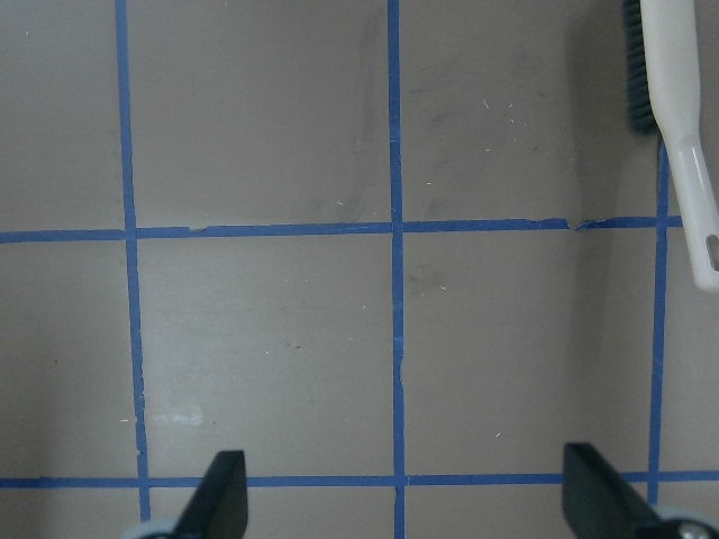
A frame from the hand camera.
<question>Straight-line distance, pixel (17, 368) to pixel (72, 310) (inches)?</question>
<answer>3.1 inches.</answer>
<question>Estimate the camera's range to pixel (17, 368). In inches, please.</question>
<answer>19.4 inches.</answer>
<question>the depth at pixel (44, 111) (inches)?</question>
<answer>18.4 inches.</answer>
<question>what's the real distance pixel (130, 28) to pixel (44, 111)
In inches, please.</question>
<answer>4.3 inches.</answer>
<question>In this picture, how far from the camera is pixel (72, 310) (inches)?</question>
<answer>19.1 inches.</answer>
